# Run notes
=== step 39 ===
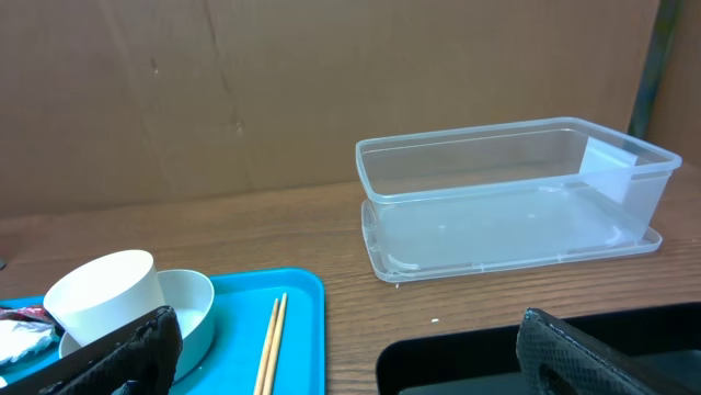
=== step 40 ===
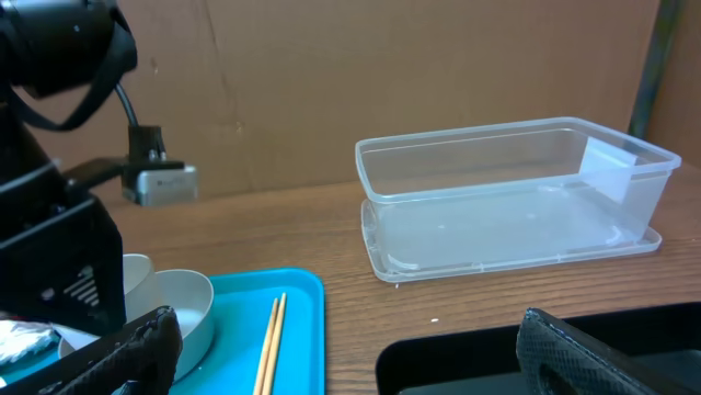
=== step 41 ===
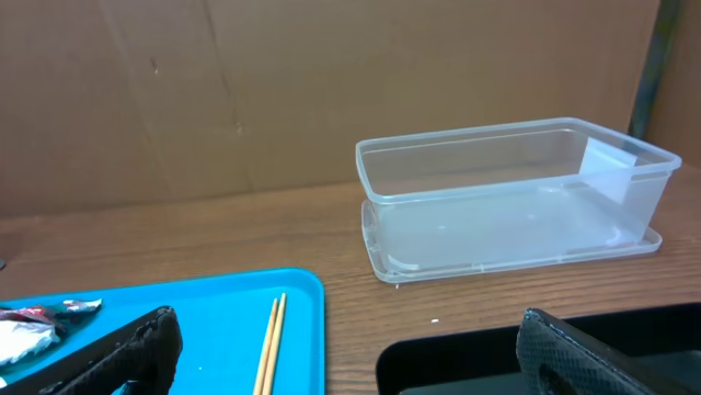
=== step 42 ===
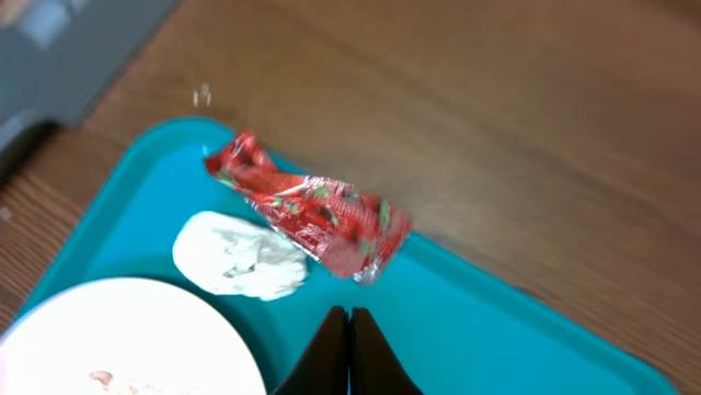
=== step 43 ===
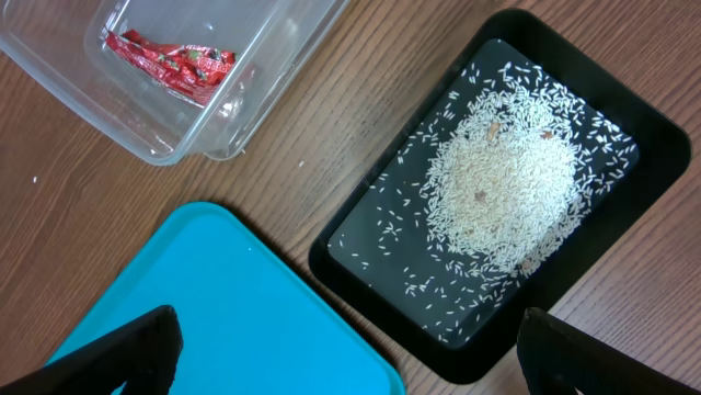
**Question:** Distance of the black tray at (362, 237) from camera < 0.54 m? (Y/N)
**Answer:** Y

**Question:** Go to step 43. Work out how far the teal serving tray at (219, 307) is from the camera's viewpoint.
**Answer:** about 0.373 m

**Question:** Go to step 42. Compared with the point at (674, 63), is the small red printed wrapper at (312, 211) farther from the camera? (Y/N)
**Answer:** N

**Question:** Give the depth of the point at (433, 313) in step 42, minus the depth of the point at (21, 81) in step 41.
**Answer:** -0.298 m

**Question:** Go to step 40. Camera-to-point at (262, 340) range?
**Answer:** about 0.330 m

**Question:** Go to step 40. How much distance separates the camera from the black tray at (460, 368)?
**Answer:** about 0.268 m

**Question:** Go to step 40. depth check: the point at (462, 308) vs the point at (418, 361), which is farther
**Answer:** the point at (462, 308)

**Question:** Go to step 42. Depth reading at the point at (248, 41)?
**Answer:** about 0.270 m

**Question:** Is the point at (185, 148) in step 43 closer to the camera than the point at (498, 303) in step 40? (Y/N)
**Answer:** Y

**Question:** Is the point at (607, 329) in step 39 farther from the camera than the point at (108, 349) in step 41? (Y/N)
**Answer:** Y

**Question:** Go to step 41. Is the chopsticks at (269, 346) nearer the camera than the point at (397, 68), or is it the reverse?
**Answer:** the chopsticks at (269, 346)

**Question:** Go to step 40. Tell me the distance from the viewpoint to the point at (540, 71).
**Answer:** about 0.574 m

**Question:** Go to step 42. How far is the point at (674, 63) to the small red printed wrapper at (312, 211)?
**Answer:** about 0.294 m

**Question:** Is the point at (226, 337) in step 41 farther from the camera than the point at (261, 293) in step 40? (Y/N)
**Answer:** N

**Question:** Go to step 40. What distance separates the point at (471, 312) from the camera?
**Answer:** about 0.339 m

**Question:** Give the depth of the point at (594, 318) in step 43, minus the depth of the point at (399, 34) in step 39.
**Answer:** -0.212 m

